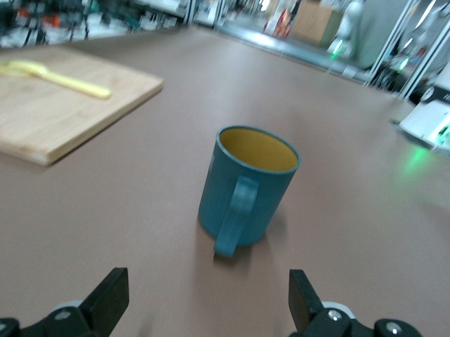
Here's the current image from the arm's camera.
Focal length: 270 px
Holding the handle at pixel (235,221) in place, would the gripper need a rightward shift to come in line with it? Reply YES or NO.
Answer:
YES.
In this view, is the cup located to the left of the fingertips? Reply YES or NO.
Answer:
NO.
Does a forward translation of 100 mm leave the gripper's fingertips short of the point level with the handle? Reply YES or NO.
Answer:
NO.
